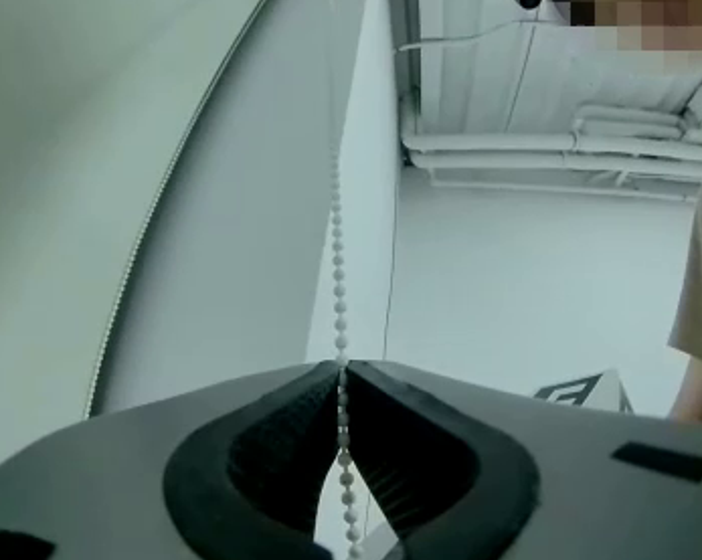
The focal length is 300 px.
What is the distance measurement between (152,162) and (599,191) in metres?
2.495

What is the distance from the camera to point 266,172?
0.305 m

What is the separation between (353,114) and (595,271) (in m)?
2.064

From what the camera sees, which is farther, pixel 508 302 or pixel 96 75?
pixel 508 302

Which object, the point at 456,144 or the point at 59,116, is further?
the point at 456,144

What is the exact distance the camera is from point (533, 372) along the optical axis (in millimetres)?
1599

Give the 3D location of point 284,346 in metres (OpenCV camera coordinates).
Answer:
(-0.054, 0.056, 0.251)

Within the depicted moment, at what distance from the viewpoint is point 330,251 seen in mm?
282

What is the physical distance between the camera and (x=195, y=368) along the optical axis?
259 mm

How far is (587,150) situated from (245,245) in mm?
1939

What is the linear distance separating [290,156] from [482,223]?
1825mm

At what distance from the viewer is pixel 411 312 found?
1784 mm

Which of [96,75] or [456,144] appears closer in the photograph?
[96,75]

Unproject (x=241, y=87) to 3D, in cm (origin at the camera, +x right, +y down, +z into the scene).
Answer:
(-15.6, -26.7, 36.1)

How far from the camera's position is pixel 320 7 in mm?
397

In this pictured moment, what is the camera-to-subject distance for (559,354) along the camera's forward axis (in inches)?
63.17

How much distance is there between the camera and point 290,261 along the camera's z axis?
27.2 cm

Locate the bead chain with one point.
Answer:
(336, 245)
